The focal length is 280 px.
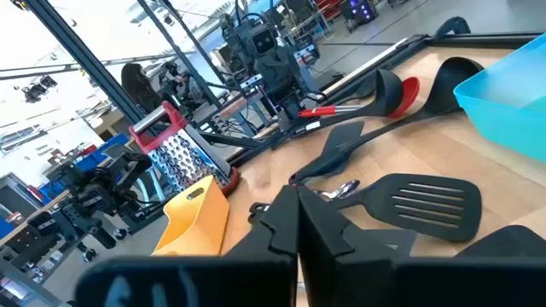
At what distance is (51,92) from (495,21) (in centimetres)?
512.5

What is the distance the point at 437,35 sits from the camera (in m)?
0.64

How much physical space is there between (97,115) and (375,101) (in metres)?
4.38

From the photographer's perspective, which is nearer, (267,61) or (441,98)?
(441,98)

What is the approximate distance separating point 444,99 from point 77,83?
455.2 centimetres

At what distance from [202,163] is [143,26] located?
3.84 m

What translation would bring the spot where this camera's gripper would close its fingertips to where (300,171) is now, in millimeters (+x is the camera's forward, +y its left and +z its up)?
(385, -41, -17)

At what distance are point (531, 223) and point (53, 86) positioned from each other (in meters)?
4.77

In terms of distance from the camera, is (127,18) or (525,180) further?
(127,18)

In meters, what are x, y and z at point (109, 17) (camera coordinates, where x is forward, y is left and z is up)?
(3.597, 2.127, 1.764)

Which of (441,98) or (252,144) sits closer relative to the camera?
(441,98)

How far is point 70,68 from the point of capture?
3674 mm

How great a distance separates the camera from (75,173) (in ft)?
2.29

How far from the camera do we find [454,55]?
55.8 cm

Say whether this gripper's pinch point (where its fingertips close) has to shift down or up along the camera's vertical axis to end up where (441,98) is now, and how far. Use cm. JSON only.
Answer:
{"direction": "up", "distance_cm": 9.6}

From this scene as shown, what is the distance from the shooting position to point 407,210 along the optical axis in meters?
0.29

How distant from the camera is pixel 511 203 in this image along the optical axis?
24.9cm

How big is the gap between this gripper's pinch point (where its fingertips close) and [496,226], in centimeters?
23.3

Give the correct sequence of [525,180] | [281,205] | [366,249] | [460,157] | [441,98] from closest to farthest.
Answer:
[366,249], [281,205], [525,180], [460,157], [441,98]

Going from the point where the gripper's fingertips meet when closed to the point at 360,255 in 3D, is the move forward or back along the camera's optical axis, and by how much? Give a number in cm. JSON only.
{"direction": "back", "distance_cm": 5.1}

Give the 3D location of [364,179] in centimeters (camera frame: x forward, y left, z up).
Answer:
(40.4, -13.6, -4.0)

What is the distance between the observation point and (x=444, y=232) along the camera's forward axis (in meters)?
0.25

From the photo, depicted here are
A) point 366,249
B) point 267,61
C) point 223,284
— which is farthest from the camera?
point 267,61

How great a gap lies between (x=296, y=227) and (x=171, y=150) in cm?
60.4

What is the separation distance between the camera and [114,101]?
71.5cm

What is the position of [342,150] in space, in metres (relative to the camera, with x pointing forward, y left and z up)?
(0.464, -0.118, 0.002)

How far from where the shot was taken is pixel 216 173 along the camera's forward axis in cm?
65.7
